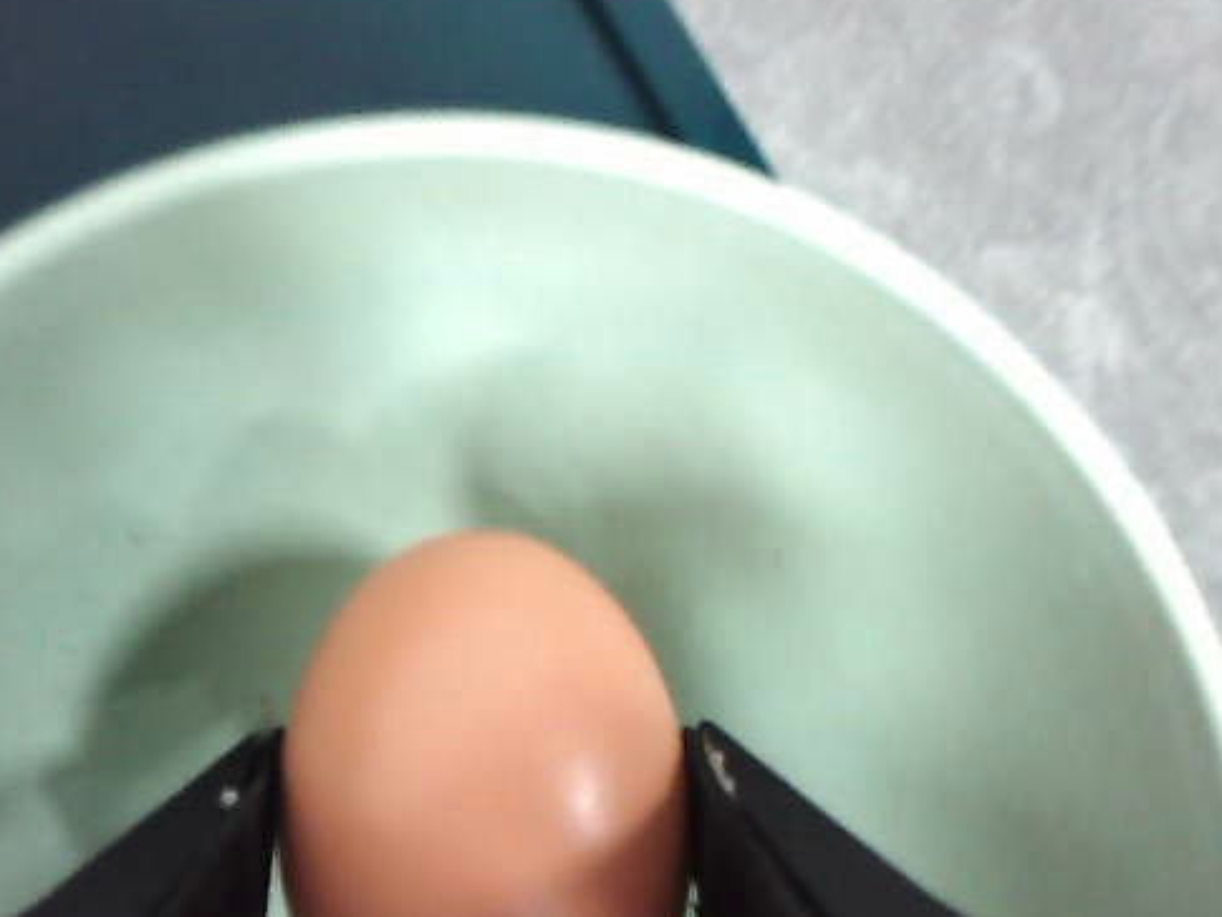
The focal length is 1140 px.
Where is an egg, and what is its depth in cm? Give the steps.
Pixel: (488, 779)
Edges: (284, 812), (685, 812)
Size in pixels = 685 - 284 = 401 px
Actual size ≈ 3.9 cm
Distance = focal length * actual size / size in pixels = 1140 * 3.9 / 401 = 11.1 cm
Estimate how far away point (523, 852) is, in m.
0.101
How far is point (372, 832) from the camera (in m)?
0.104
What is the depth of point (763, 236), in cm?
10.5
